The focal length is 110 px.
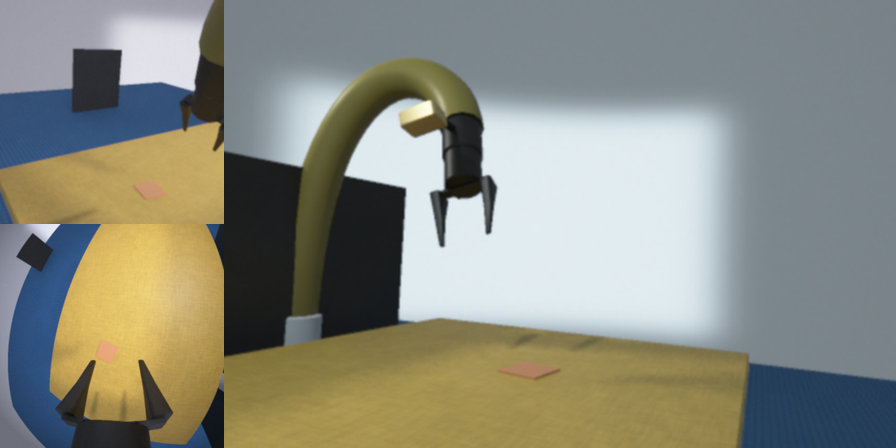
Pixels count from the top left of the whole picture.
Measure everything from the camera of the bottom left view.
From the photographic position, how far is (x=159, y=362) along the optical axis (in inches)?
11.36

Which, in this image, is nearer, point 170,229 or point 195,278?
point 195,278

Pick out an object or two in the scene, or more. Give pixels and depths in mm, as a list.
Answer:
- tile (107,351): 352 mm

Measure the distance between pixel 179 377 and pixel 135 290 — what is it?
30.2 cm

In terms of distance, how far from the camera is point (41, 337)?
1.892 metres

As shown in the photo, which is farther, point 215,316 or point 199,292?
point 199,292

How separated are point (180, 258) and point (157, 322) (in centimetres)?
26.3

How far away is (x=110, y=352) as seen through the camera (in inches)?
13.63

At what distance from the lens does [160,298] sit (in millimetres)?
297

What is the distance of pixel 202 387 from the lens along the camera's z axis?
227 millimetres

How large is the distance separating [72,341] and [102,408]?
0.279 metres

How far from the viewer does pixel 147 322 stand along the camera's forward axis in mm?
310

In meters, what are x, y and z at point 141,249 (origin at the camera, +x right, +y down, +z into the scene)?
(0.115, -0.338, 0.331)

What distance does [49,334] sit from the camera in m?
1.785

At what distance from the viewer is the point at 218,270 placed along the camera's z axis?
20.8cm

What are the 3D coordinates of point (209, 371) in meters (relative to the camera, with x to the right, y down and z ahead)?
(0.276, 0.117, 0.224)

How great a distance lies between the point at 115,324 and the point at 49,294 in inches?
86.87
